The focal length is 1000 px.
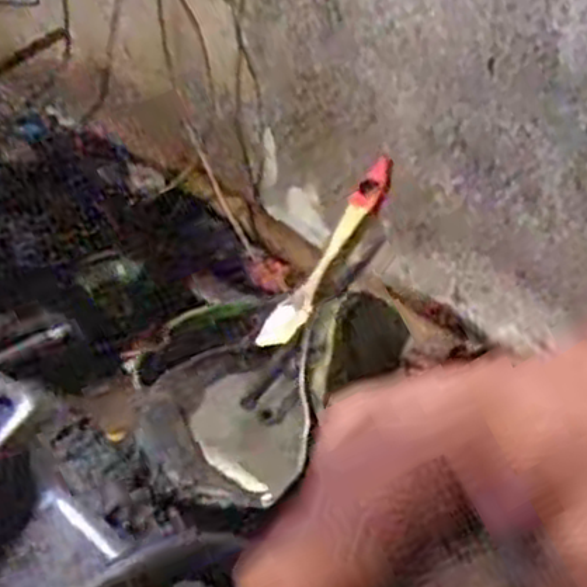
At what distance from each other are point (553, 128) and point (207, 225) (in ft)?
3.187

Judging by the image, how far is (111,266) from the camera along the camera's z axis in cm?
185.7

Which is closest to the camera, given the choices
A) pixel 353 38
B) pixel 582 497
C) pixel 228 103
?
pixel 582 497

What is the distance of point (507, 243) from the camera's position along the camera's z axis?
1.584m

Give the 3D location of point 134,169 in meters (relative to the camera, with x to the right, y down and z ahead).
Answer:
(-0.332, -0.259, 2.172)

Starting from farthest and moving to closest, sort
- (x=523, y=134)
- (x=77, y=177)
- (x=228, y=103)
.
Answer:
(x=77, y=177) > (x=228, y=103) > (x=523, y=134)

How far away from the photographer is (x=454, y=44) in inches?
60.14

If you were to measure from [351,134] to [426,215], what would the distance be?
273 millimetres

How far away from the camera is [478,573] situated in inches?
7.26

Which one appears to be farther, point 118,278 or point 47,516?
point 118,278

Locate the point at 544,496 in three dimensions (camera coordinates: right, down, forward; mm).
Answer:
(49, 40, 191)

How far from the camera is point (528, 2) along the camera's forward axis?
136.3 centimetres

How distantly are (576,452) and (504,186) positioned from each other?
4.566 ft

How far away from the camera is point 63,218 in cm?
224.5

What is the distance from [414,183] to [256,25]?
362 mm

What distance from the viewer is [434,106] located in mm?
1576

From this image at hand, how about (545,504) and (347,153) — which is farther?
(347,153)

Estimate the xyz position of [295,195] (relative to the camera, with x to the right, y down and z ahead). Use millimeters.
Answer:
(6, -182, 1903)

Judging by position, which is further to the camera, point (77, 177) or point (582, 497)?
point (77, 177)

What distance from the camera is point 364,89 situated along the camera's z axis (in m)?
1.759

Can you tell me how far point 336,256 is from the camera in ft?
1.913

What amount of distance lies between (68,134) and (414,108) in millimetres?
816

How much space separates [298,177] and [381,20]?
337 mm
